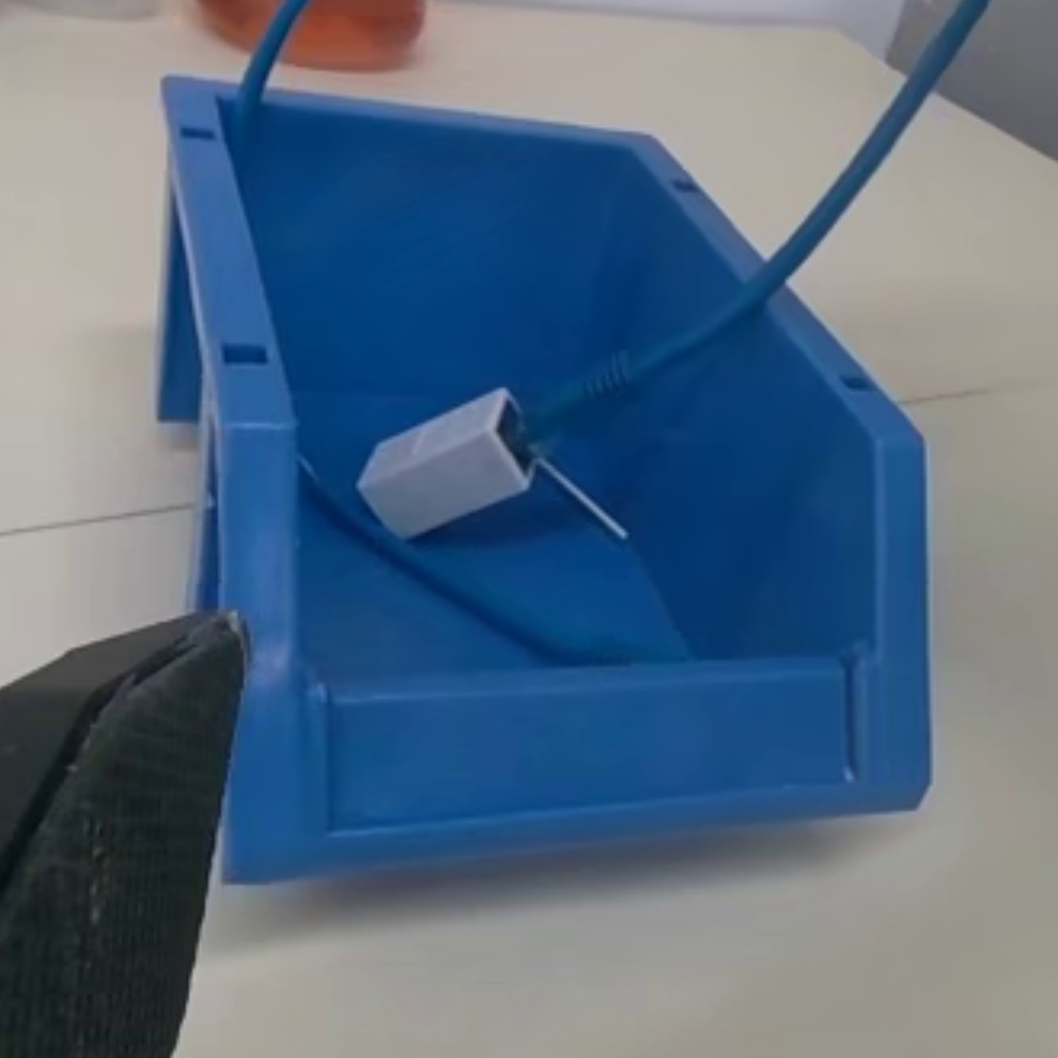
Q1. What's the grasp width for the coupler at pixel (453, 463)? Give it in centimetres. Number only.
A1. 2.3

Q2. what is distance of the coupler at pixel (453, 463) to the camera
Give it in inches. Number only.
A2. 11.2

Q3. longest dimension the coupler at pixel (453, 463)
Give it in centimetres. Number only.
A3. 3.9

